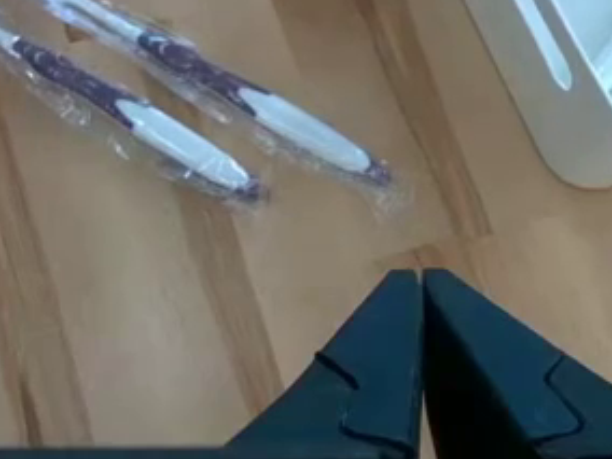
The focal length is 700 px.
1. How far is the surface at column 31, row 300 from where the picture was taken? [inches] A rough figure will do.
About 11 in from the camera.
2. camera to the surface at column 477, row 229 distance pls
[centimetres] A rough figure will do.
Its depth is about 29 cm.
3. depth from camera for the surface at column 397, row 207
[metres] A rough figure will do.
Its depth is about 0.29 m.
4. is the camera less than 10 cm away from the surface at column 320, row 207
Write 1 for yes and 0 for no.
0
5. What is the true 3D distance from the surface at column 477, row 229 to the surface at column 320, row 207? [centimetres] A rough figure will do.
I'd say 7 cm.
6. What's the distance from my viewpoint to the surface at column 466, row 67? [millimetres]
That's 300 mm.
